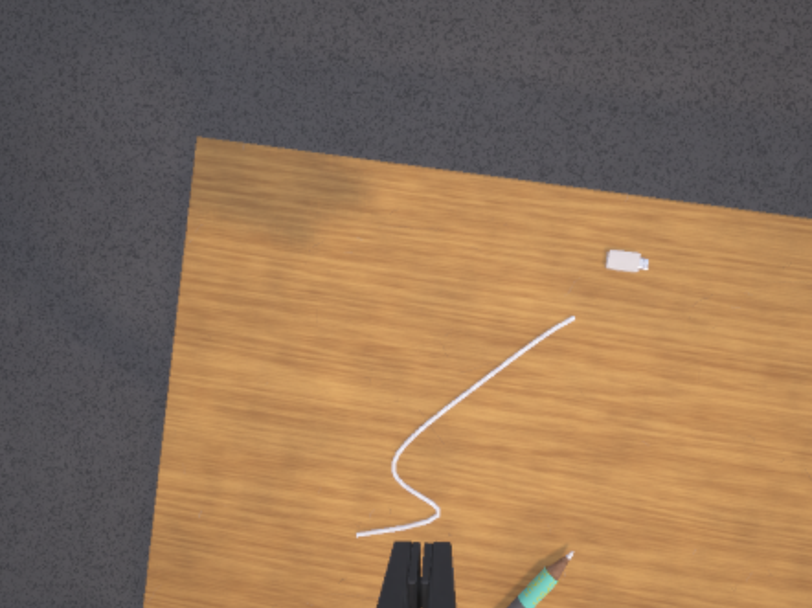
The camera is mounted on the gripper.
To be level with the marker, the gripper must still advance 0.17 m.
Straight-line range from the fingertips to the plug: 0.28 m.
To be in line with the marker, the fingertips should slide 0.06 m to the right.
